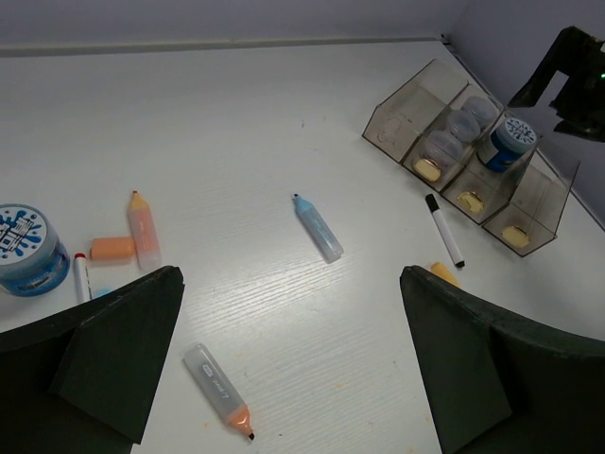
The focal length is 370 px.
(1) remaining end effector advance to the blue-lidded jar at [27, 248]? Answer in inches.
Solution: Looking down the gripper's axis, the fingertips are behind the blue-lidded jar at [27, 248] by 4 inches.
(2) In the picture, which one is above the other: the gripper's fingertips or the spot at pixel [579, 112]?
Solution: In the picture, the spot at pixel [579, 112] is above the gripper's fingertips.
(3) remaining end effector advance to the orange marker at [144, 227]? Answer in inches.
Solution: Looking down the gripper's axis, the fingertips are behind the orange marker at [144, 227] by 7 inches.
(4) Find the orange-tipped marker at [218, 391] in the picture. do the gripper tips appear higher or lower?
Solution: In the picture, the gripper tips appear higher than the orange-tipped marker at [218, 391].
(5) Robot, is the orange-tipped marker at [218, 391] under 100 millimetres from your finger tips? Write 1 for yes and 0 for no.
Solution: 0
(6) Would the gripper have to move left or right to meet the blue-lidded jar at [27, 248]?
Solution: Relative to my fingers, the blue-lidded jar at [27, 248] is on my left.
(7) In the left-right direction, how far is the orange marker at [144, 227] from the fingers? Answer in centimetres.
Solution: Measured sideways from the fingers, the position of the orange marker at [144, 227] is 17 centimetres left.
